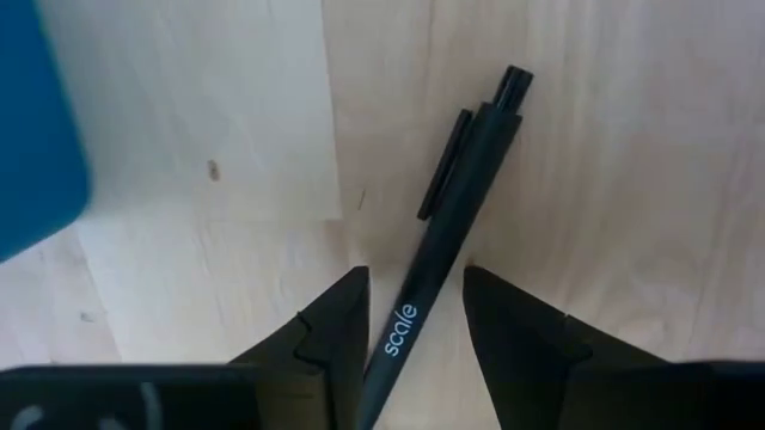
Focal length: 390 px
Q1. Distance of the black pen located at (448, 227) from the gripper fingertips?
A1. 20 millimetres

